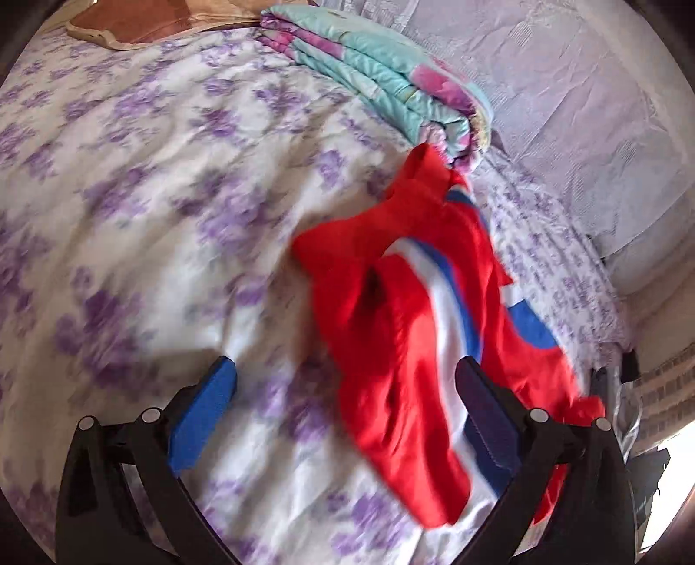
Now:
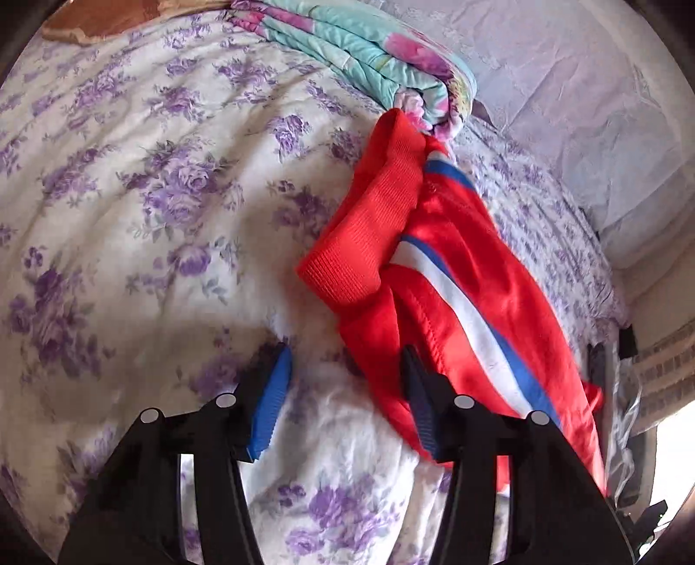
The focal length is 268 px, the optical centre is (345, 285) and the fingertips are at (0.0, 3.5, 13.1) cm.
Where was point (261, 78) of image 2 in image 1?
[297, 106]
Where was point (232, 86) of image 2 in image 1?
[270, 113]
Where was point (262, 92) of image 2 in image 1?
[300, 122]
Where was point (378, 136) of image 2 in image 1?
[406, 170]
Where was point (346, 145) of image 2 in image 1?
[379, 181]
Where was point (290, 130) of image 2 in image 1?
[331, 165]
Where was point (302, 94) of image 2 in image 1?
[338, 126]
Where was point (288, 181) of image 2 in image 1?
[332, 218]
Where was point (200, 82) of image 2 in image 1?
[239, 106]
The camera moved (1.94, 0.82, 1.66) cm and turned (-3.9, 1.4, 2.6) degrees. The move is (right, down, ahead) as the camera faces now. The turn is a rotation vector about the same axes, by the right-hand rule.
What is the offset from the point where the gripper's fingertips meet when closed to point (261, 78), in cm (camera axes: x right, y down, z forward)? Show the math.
Same point in image 1: (297, 106)
Lens distortion: too large to triangulate
Depth by eye ≈ 19.2 cm
Right of the camera ≈ -8.1 cm
Down from the camera ≈ -20.0 cm
From the fingertips = (right, down, depth) - fingertips = (-8.1, -20.0, 19.2) - (0.0, 3.5, 13.1) = (-8.1, -23.5, 6.1) cm
Is that point where the fingertips would close? no
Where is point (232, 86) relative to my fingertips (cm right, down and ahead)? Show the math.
Same point in image 1: (270, 113)
Lens distortion: too large to triangulate
Depth by eye ≈ 16.8 cm
Right of the camera ≈ -9.7 cm
Down from the camera ≈ -17.1 cm
From the fingertips = (right, down, depth) - fingertips = (-9.7, -17.1, 16.8) - (0.0, 3.5, 13.1) = (-9.7, -20.6, 3.7) cm
Is that point where the fingertips would close? no
